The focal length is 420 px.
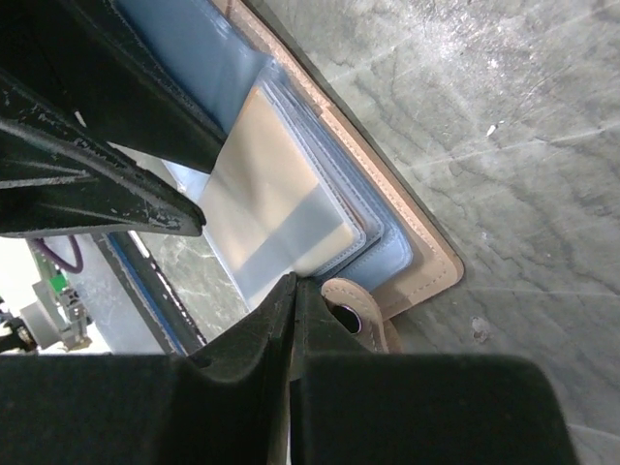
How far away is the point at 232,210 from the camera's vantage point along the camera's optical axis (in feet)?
0.57

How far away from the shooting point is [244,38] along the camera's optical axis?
129mm

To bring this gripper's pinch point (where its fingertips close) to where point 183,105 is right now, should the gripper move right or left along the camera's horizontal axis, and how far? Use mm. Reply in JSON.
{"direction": "left", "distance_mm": 39}

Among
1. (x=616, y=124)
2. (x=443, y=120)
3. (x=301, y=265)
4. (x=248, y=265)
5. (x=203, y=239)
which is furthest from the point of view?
(x=203, y=239)

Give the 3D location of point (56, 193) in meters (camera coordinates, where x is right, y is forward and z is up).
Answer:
(-0.091, 0.151, 0.014)

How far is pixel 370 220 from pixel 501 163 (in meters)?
0.04

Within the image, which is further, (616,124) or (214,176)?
(214,176)

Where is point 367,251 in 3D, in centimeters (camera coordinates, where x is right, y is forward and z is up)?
(1.8, 13.0, -0.6)

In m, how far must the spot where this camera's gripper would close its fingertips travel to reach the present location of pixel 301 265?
0.009

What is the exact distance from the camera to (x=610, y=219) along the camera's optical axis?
0.08 m

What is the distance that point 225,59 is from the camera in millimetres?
140

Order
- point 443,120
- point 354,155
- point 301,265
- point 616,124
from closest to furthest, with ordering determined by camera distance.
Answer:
point 616,124 < point 443,120 < point 354,155 < point 301,265

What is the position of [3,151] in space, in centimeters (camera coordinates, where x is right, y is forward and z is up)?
(-10.1, 13.7, 2.7)

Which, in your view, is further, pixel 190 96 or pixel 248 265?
pixel 248 265

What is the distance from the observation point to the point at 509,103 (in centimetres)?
8.4

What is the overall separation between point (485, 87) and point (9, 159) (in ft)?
0.48

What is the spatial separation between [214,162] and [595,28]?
0.13 m

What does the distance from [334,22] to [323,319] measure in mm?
74

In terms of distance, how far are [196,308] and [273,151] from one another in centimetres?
18.0

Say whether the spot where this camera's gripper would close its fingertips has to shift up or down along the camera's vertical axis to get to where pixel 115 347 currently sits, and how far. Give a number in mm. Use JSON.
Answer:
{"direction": "down", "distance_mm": 164}

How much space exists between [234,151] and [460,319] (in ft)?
0.31

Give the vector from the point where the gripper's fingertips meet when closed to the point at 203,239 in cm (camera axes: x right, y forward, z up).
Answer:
(-5.2, 7.8, 1.4)

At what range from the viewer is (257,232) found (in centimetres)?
16.8

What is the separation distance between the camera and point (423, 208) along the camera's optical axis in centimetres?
11.0

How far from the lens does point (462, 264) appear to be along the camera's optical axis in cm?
10.9

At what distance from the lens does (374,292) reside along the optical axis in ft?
0.46
